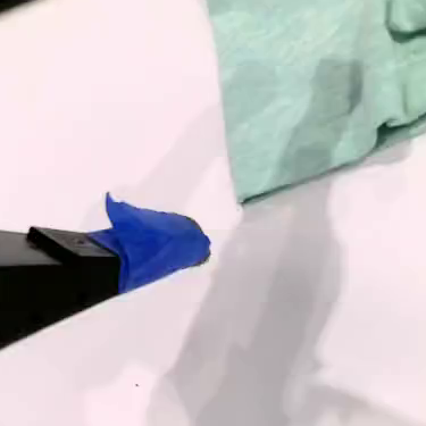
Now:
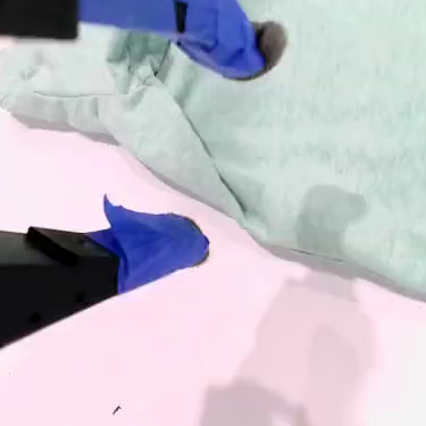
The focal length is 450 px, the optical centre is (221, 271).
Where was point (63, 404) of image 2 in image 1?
out of view
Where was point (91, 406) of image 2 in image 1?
out of view
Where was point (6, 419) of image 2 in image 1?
out of view
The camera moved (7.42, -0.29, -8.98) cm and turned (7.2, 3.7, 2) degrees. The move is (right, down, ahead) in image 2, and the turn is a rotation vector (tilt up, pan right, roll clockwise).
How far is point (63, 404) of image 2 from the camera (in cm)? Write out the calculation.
Match in image 1: out of view, so can't triangulate
Estimated depth ≈ 21.3 cm
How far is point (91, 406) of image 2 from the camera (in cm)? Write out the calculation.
Match in image 1: out of view, so can't triangulate
Estimated depth ≈ 20.6 cm
